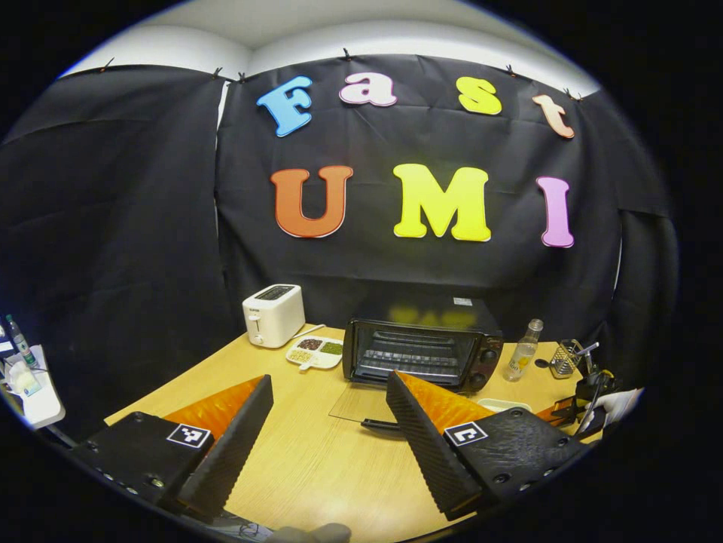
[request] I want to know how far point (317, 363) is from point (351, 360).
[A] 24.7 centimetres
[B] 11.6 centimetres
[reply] [B] 11.6 centimetres
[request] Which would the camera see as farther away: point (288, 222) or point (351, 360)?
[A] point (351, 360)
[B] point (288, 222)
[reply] [B] point (288, 222)
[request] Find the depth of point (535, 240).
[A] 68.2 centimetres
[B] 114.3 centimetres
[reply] [A] 68.2 centimetres
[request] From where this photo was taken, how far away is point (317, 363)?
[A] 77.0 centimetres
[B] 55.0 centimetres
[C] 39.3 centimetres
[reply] [B] 55.0 centimetres
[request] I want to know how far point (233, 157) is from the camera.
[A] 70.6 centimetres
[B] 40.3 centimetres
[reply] [A] 70.6 centimetres
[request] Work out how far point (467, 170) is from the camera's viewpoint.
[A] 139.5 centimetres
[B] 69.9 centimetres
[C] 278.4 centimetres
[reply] [B] 69.9 centimetres
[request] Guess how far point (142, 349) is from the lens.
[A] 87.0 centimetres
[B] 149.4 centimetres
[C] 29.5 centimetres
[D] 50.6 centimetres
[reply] [D] 50.6 centimetres
